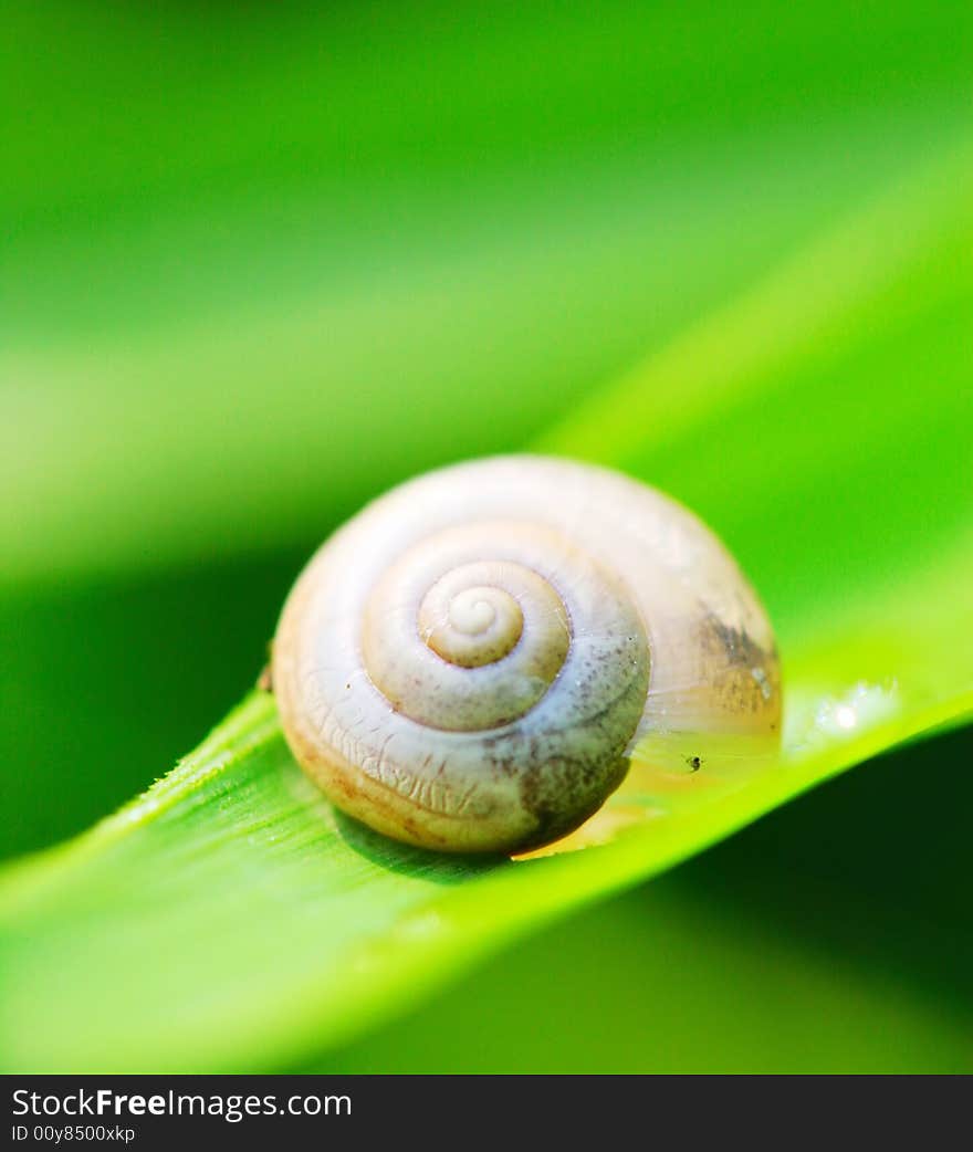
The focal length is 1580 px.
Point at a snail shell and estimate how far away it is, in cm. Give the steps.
Pixel: (511, 650)
Endpoints: (280, 702), (756, 601)
Span in pixels = sqrt((756 - 280)^2 + (702 - 601)^2) = 487 px
Physical span ≈ 1.4 cm
Depth = focal length * physical span / span in pixels = 1580 * 1.4 / 487 = 4.5 cm
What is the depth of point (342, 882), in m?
0.04
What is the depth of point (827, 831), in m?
0.05
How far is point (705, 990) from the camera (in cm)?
5.1
